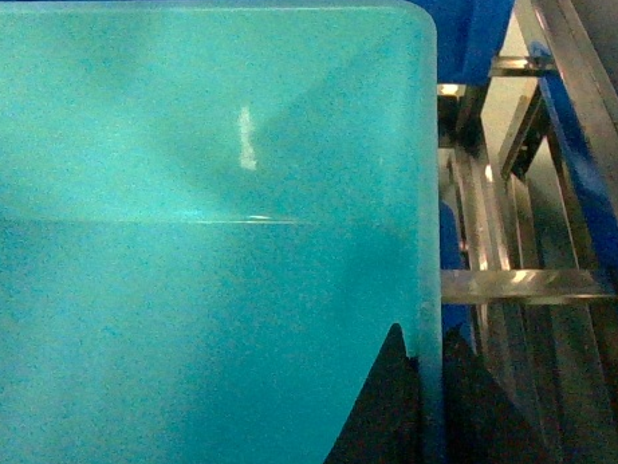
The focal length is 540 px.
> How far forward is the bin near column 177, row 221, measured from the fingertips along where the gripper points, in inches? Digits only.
4.7
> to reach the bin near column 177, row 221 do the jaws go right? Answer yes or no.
no
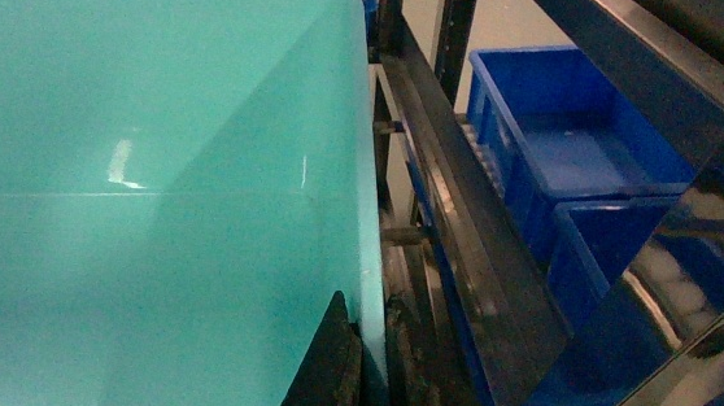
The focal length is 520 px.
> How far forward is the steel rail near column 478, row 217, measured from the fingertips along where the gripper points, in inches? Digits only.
12.7
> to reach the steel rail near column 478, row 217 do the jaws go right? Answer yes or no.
yes
